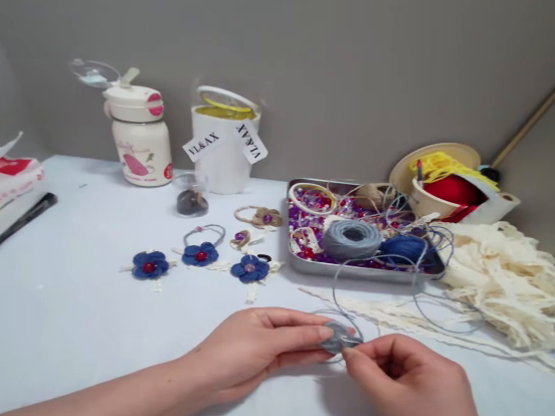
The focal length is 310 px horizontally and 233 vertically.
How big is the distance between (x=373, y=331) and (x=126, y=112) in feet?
1.623

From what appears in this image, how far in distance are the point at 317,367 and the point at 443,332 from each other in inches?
6.49

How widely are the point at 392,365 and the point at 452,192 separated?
0.399 metres

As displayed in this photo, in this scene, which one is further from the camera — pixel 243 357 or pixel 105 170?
pixel 105 170

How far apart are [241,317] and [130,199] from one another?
361 mm

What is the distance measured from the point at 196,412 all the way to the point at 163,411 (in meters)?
0.030

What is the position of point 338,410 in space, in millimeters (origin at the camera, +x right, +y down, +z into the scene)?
(54, 230, 231)

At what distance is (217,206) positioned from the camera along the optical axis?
0.523 meters

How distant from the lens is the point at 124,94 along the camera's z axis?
462 mm

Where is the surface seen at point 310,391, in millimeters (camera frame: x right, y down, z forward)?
(32, 223, 250)

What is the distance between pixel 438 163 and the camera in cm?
56.5

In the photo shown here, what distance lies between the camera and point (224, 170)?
54.1 centimetres

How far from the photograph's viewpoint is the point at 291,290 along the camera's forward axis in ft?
1.195

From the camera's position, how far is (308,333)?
23.0 centimetres

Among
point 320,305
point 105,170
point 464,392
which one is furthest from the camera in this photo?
point 105,170

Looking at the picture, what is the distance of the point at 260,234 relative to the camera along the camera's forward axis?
44.8cm

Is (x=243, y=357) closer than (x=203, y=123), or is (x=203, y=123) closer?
(x=243, y=357)

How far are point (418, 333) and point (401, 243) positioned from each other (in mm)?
143

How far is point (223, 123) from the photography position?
49.2 cm

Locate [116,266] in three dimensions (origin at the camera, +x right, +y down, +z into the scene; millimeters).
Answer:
(-198, 93, 359)

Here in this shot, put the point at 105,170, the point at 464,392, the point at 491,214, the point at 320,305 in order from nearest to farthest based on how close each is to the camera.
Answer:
the point at 464,392, the point at 320,305, the point at 491,214, the point at 105,170

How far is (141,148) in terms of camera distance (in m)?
0.500
